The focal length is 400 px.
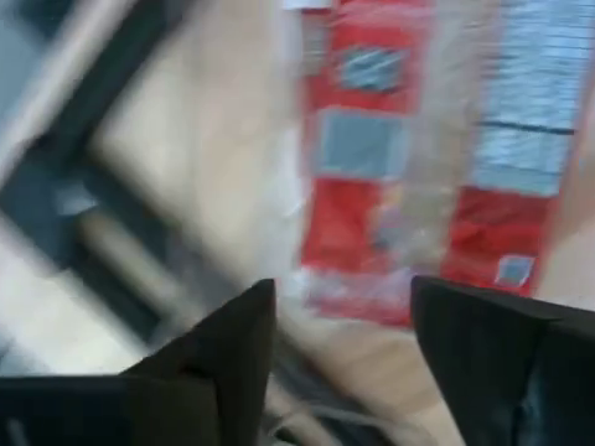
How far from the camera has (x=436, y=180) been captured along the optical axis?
220 millimetres

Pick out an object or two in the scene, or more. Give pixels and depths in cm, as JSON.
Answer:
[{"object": "red popcorn packet", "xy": [425, 161], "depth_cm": 21.9}]

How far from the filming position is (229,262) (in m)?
0.262

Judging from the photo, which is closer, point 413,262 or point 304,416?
point 413,262

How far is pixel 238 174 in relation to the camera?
24.6 cm

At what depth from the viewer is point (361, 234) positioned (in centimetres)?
23.6

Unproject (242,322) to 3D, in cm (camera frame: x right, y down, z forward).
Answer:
(-1.1, 2.0, 7.9)

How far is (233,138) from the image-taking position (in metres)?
0.241

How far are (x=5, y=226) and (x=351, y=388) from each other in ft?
0.880

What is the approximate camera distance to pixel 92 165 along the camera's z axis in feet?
0.846

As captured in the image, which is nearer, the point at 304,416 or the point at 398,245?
the point at 398,245

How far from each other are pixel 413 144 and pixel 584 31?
93 millimetres

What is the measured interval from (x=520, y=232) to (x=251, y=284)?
6.41 inches

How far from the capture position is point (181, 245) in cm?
26.5

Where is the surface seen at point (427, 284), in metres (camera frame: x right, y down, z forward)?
(0.030, 0.014, 0.091)

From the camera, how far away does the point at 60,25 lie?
243 mm

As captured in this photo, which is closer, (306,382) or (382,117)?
(382,117)

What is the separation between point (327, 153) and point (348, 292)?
0.087 meters
